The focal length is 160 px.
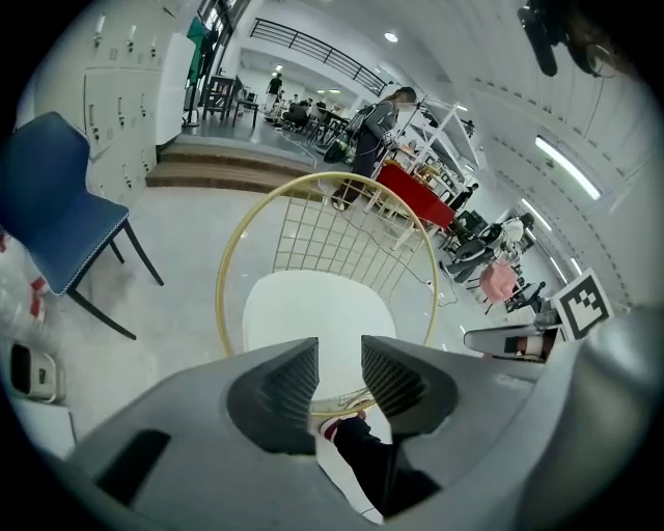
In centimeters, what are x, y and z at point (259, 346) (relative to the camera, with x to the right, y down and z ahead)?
(-13.8, 14.9, 24.9)

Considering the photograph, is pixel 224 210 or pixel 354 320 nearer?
pixel 354 320

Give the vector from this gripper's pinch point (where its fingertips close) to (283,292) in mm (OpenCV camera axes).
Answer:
(-125, 9, 225)

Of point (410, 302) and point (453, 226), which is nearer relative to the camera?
point (410, 302)

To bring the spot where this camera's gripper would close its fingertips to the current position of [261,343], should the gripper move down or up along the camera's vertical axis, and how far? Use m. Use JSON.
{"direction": "down", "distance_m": 0.091}

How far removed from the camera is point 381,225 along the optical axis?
83.19 inches

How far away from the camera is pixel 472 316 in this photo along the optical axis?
6.106ft

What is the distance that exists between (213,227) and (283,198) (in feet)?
2.550

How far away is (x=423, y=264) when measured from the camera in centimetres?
199.8

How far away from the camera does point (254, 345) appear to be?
0.801 ft

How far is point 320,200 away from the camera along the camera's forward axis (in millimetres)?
1736

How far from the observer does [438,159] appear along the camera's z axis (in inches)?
79.85

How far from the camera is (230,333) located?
606 mm

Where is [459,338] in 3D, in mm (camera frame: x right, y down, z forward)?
(1350, 813, 1376)

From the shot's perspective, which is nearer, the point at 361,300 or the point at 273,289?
the point at 273,289

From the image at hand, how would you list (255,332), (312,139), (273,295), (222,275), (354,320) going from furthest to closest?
(312,139), (354,320), (273,295), (255,332), (222,275)

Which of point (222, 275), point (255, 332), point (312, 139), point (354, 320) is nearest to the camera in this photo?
point (222, 275)

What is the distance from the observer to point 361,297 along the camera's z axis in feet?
1.489

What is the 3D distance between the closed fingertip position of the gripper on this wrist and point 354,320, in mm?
308

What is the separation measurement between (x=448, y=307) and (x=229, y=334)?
2.137m

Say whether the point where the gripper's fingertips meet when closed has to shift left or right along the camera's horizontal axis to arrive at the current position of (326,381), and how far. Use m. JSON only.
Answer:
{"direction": "left", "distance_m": 0.029}

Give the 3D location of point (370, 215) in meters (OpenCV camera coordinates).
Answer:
(0.494, -0.716, 2.166)

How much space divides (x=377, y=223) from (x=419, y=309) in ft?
4.113

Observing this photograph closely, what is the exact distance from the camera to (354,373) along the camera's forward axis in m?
0.321

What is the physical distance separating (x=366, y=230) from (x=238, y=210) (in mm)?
1353

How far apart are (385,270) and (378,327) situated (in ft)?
3.672

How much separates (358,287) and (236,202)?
1260mm
